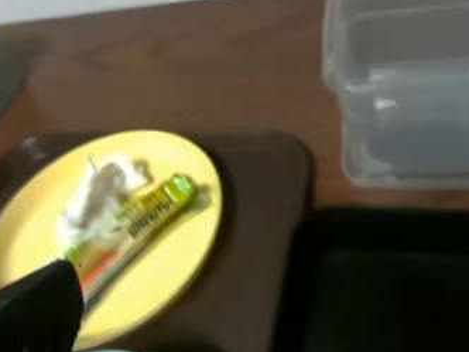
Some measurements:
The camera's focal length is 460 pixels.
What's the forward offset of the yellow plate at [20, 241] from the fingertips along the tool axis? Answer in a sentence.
The axial distance from the jaws to the yellow plate at [20, 241] is 21.5 cm.
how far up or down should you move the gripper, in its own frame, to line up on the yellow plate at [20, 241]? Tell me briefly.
Move 15.1 cm down.
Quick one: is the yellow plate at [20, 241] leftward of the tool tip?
yes
